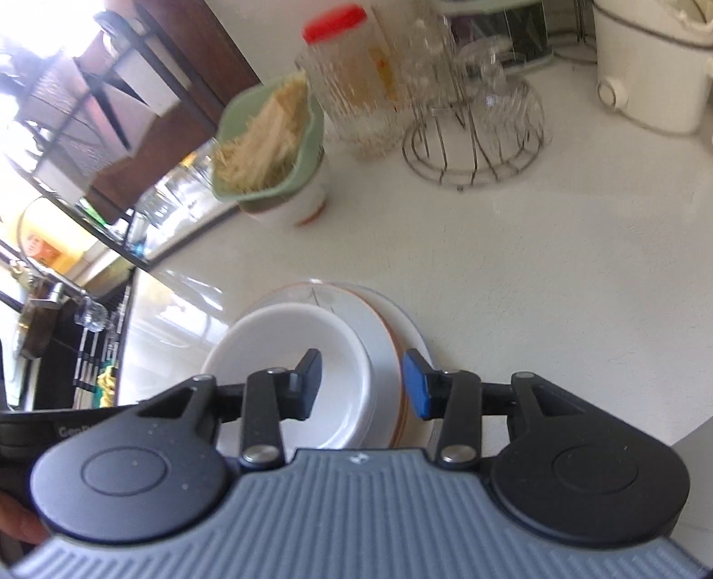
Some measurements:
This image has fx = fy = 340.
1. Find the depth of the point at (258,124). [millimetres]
285
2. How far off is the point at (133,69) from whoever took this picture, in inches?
10.2
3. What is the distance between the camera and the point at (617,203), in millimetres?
240
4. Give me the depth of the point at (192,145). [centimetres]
42.7
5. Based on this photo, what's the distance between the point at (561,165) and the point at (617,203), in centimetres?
7.4
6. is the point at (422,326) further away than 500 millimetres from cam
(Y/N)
N.
